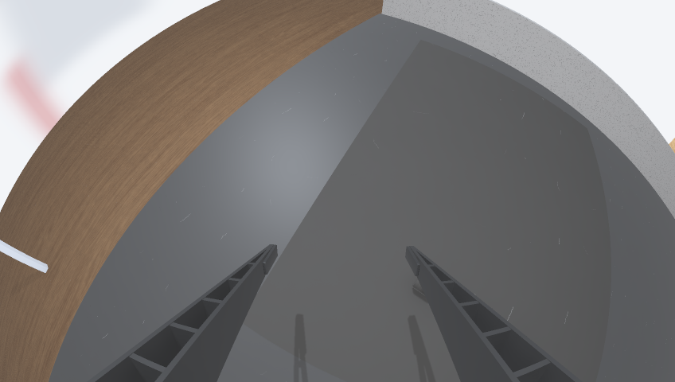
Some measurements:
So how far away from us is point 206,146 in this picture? 23.5 centimetres
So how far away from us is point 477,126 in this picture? 25.7 centimetres
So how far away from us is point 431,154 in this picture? 23.2 centimetres
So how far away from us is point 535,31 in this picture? 29.3 centimetres
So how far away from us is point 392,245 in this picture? 18.6 centimetres
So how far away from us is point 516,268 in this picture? 17.3 centimetres
